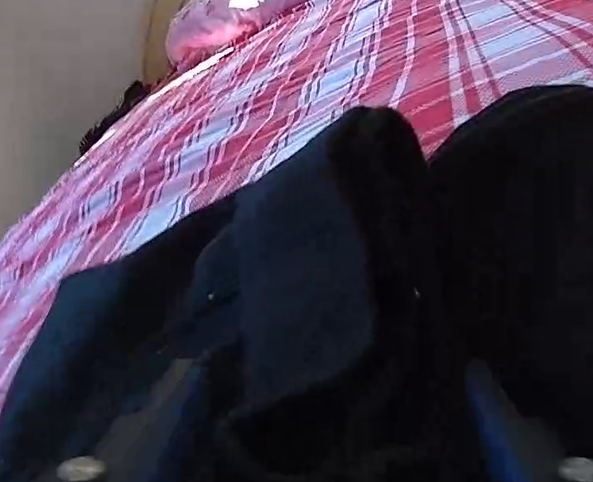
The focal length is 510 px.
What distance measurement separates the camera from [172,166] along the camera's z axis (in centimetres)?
55.3

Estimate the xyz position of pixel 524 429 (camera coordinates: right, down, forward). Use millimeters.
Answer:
(42, 35, 83)

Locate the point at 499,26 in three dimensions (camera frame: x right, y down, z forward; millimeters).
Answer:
(167, -178, 373)

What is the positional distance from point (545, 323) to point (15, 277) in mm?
647

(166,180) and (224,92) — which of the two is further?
(224,92)

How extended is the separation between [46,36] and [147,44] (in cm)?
55.3

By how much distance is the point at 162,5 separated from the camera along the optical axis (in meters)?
1.865

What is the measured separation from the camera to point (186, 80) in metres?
1.274

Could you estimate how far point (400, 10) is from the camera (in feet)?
2.104

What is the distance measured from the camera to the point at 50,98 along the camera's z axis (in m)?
2.136

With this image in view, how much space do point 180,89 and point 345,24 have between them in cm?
57.6

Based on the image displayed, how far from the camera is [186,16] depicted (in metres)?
1.446

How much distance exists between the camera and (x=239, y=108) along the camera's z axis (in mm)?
609

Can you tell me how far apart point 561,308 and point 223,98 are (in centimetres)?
65.4

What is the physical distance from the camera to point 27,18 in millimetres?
1995

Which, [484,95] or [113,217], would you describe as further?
[113,217]

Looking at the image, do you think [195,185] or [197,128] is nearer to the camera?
[195,185]
